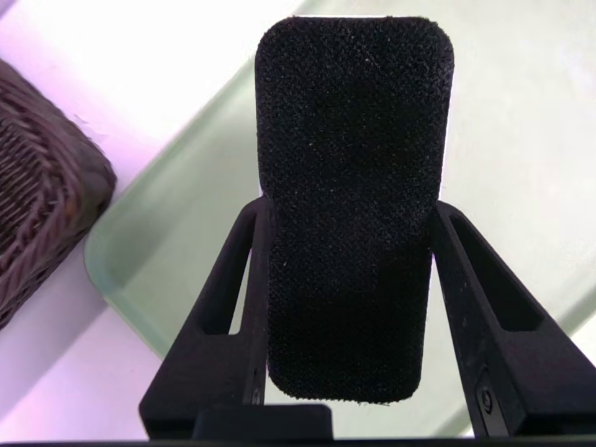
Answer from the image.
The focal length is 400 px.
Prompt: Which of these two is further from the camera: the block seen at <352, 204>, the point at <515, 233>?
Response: the point at <515, 233>

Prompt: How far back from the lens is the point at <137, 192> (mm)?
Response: 287 mm

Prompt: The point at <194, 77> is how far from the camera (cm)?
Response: 28.7 cm

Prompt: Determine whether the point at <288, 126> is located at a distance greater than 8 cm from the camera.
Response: yes

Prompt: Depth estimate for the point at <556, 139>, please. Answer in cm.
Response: 24.3 cm

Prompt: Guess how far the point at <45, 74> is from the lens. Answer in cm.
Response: 30.9 cm

